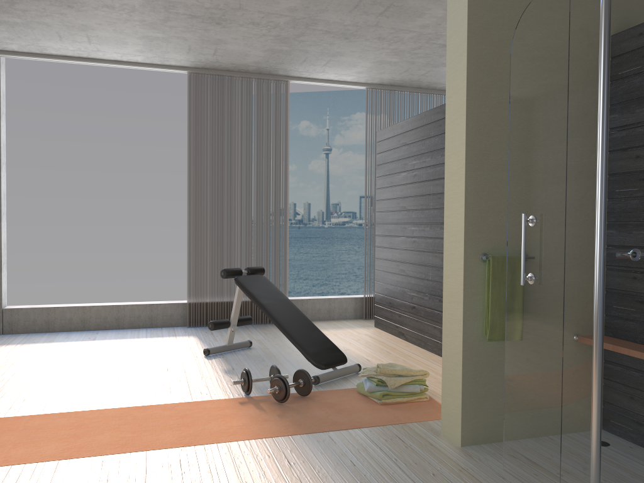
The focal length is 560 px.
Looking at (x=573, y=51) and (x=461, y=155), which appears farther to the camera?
(x=461, y=155)

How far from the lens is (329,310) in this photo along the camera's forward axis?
6552 mm

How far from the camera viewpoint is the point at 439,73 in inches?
238

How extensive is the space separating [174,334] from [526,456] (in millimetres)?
4005

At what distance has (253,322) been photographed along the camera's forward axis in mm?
6197

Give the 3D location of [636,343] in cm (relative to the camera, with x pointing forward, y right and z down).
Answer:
(204, 115, 37)

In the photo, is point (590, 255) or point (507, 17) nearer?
point (590, 255)

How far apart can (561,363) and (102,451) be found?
7.02ft

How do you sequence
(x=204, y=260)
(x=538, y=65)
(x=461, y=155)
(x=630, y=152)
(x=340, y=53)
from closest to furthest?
(x=630, y=152) → (x=538, y=65) → (x=461, y=155) → (x=340, y=53) → (x=204, y=260)

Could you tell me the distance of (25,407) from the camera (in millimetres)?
3358

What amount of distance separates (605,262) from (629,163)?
0.37 m

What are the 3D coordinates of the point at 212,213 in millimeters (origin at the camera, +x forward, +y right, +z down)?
(6060, -1193, -304)

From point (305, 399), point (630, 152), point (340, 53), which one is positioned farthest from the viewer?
point (340, 53)

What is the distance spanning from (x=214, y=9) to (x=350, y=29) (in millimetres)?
1147

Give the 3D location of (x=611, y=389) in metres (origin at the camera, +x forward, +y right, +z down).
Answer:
(2.01, 1.04, 0.53)

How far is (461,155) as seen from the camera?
2.80 m

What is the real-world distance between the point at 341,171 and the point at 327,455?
33584mm

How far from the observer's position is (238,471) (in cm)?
251

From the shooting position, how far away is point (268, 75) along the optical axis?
613 cm

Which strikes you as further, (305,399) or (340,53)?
(340,53)

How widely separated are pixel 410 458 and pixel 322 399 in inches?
38.4

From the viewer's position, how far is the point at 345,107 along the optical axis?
117ft

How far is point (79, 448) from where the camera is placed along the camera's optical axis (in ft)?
8.98
